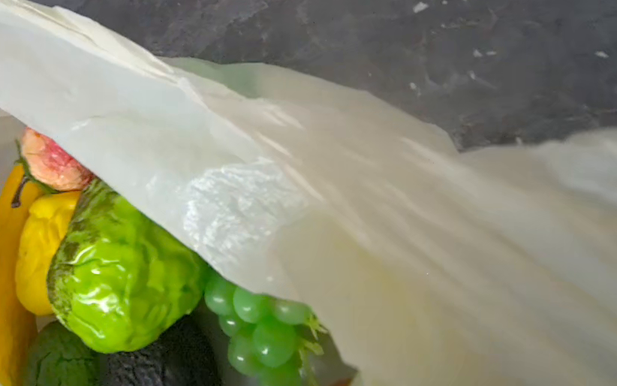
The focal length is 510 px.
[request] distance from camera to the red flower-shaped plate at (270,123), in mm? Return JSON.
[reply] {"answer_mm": null}
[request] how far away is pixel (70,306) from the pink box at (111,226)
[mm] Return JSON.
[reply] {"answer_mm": null}
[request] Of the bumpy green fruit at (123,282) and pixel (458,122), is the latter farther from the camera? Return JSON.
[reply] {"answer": true}
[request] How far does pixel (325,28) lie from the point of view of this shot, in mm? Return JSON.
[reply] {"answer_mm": 277}
